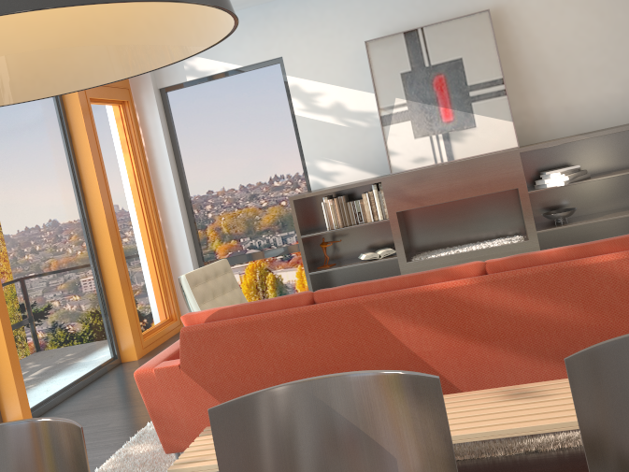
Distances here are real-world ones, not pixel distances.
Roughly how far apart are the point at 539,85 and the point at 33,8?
306 inches

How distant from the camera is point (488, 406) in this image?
129 inches

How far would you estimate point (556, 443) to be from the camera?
3692mm

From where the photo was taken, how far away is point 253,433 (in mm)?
1745

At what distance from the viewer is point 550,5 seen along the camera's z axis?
26.0 feet

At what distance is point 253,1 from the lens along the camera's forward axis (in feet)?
26.9

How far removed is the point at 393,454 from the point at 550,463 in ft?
6.75

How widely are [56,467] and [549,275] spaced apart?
2251mm

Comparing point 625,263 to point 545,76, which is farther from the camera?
point 545,76

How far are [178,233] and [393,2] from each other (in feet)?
10.6

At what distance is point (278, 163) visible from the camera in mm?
8685

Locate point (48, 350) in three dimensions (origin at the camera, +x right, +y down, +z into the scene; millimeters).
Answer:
(-2127, 913, 6528)

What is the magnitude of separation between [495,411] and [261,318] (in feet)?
3.61

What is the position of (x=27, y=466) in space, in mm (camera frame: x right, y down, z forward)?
(-672, 542, 1922)

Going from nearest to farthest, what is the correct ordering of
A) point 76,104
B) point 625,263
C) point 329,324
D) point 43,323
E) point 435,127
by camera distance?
point 625,263 < point 329,324 < point 43,323 < point 76,104 < point 435,127

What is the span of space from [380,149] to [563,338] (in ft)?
16.5

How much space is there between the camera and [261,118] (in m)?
8.66

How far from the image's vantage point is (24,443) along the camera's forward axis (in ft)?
6.32

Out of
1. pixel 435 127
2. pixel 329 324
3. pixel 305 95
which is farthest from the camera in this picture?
pixel 305 95

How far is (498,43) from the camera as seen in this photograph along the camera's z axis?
8048 millimetres

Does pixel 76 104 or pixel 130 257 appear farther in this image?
pixel 130 257

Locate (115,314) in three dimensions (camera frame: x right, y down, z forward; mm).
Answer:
(-1846, 729, 7608)

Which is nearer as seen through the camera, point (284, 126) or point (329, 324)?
point (329, 324)
